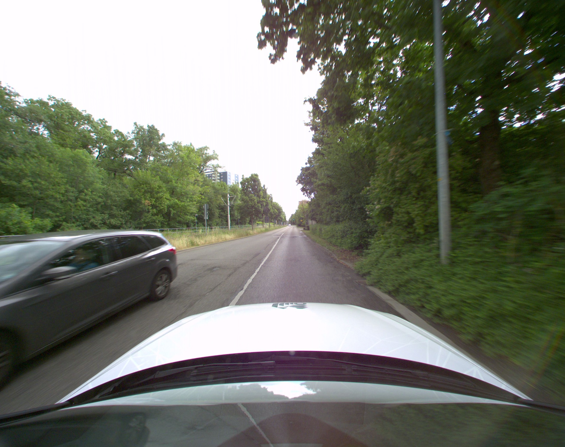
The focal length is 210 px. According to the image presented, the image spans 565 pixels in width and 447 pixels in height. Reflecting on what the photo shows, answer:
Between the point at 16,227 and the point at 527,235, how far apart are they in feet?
109

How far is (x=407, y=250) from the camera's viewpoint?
16.6ft

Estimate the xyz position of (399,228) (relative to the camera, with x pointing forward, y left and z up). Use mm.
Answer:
(5609, -3008, -173)

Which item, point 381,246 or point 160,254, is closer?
point 160,254

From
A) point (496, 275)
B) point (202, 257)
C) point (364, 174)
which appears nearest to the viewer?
point (496, 275)

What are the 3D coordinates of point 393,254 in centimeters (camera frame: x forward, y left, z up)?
(527, -267, -78)

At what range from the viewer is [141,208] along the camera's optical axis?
31.6 m

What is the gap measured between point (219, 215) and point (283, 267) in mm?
59432

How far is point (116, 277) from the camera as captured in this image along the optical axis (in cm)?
326

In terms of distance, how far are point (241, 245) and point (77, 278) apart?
1305cm

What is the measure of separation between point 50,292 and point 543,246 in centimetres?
573

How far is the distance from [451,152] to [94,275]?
24.2 ft

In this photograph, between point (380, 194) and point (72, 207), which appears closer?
point (380, 194)

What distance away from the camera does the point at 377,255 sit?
19.2 ft

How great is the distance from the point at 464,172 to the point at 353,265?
4.11 meters

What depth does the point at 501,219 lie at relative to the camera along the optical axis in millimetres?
2930

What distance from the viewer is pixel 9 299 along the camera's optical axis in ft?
6.91

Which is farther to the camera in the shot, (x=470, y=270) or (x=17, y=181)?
(x=17, y=181)

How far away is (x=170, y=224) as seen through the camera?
128ft

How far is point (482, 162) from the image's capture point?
489 centimetres

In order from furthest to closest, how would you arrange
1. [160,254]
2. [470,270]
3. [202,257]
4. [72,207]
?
[72,207] → [202,257] → [160,254] → [470,270]

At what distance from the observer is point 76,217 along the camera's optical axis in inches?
981

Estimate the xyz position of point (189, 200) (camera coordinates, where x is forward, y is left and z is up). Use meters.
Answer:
(39.77, 18.33, 4.08)
